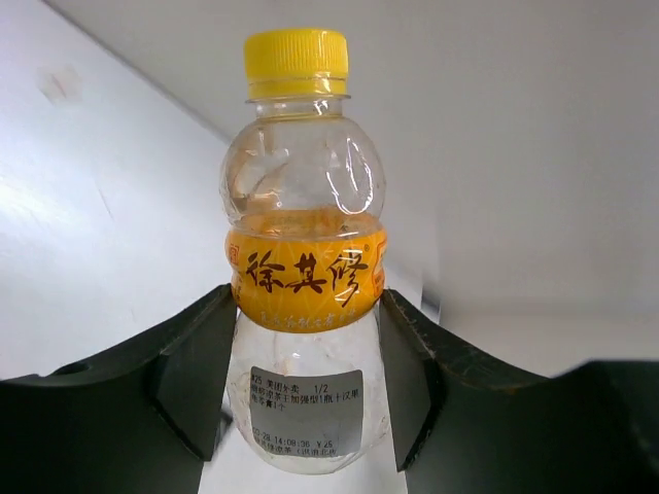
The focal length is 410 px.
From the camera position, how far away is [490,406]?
0.163 feet

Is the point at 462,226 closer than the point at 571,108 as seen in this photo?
No

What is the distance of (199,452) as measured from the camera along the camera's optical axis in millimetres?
106

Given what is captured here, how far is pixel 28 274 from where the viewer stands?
0.28 m

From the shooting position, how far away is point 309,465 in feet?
0.43

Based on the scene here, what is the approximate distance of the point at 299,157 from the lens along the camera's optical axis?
11.6 centimetres

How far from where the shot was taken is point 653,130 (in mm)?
311

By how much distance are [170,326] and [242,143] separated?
0.189 ft

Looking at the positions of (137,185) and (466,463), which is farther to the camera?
(137,185)

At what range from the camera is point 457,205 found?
1.547 feet

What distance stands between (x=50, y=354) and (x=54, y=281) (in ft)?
0.17

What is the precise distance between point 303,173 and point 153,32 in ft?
0.98

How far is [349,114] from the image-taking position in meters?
0.37

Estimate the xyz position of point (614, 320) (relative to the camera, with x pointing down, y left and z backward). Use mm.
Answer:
(124, -521, -712)

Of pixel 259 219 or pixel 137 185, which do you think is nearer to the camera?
pixel 259 219

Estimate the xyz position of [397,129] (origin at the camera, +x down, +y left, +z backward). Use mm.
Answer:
(-113, -70, -373)

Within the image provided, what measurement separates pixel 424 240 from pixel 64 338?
446mm

